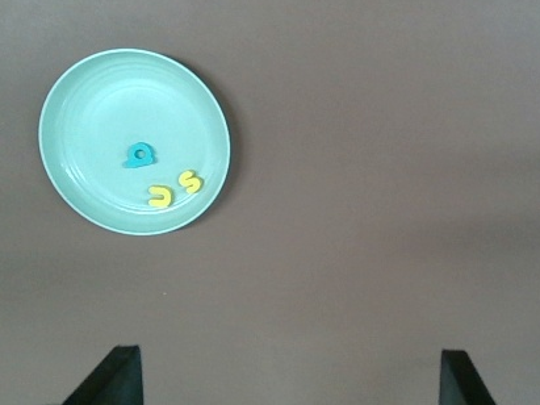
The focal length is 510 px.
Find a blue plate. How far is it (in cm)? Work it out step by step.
Pixel: (125, 101)
Edge pixels: (40, 142), (229, 142)
Size in the image = 229 − 40 = 189 px
Real size ≈ 19.7 cm
Depth = focal length × real size / size in the image = 510 × 19.7 / 189 = 53.2 cm
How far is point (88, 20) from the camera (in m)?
0.524
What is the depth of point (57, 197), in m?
0.569
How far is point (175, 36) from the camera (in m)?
0.531
